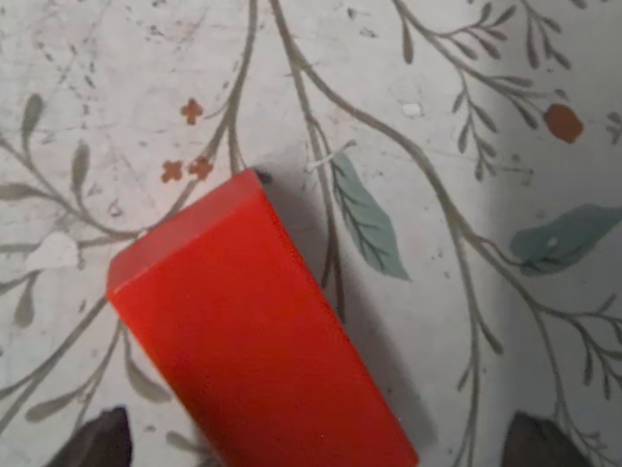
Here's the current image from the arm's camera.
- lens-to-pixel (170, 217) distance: 11.9 centimeters
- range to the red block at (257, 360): 11.4 centimeters
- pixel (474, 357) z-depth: 14.4 centimeters
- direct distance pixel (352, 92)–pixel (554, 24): 4.5 centimeters
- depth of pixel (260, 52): 11.2 centimeters
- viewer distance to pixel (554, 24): 12.3 centimeters
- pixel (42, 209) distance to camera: 11.3 centimeters
